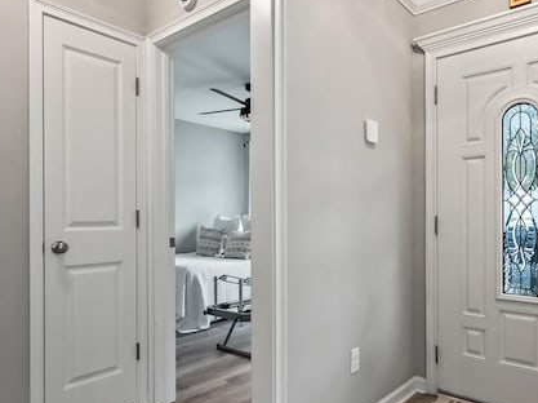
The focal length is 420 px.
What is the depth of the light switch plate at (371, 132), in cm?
223.6
